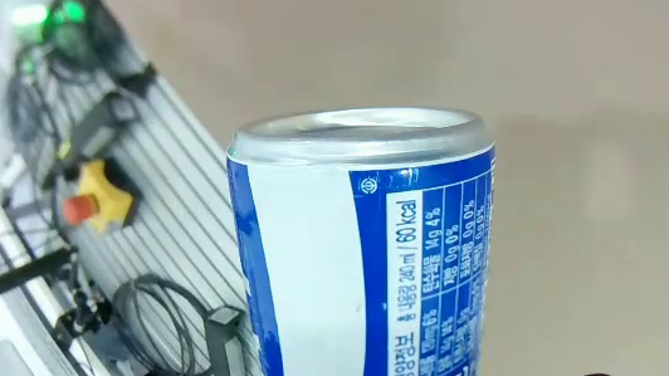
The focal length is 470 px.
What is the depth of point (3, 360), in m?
0.804
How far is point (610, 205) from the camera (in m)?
0.237
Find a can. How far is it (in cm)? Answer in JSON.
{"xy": [362, 206], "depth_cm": 7.4}
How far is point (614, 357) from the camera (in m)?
0.260
